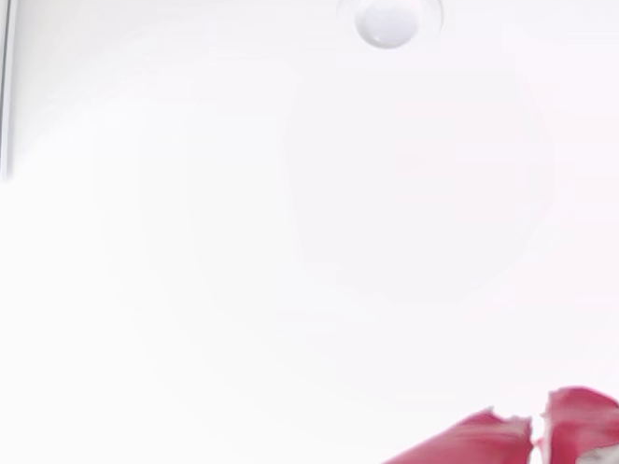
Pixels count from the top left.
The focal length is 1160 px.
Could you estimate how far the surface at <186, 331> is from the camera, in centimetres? 44.4 centimetres
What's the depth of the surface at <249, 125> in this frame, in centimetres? 44.9 centimetres
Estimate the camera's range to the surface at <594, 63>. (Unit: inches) 16.6 inches
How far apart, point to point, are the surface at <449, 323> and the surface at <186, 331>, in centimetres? 10.2 centimetres
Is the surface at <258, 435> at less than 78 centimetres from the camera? yes
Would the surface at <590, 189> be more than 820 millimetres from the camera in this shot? no
